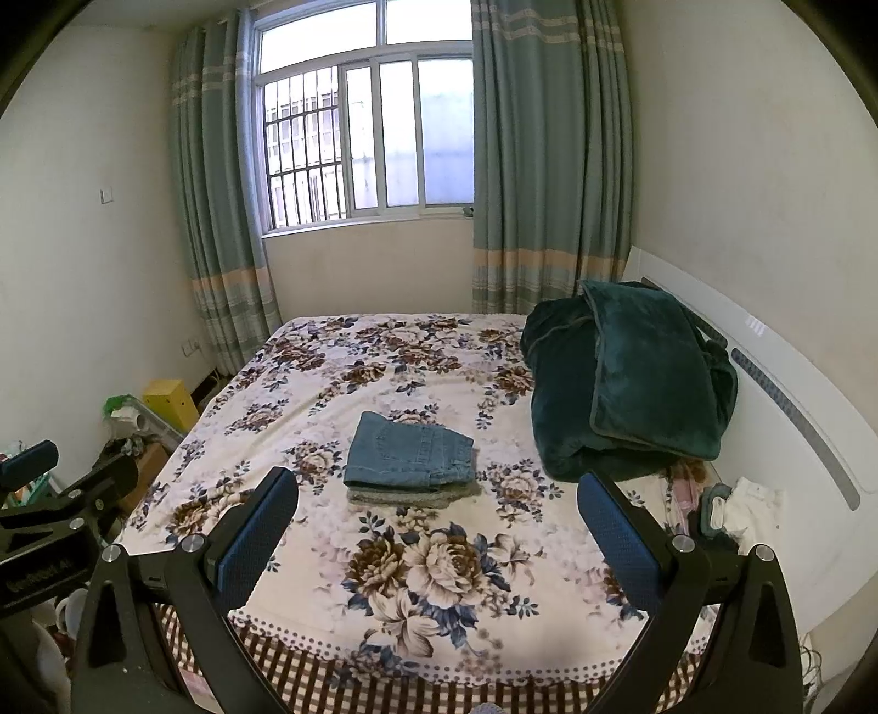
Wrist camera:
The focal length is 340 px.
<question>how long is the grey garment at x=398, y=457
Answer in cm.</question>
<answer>29.8 cm</answer>
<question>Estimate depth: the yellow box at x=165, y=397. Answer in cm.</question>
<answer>140.1 cm</answer>
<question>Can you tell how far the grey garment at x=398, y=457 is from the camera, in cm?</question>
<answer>78.5 cm</answer>
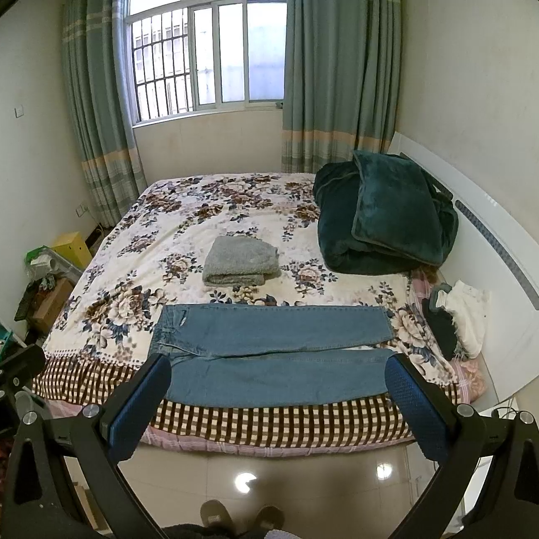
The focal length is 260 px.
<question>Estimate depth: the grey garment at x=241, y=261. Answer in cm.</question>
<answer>99.0 cm</answer>
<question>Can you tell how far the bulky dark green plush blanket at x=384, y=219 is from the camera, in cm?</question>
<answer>89.2 cm</answer>
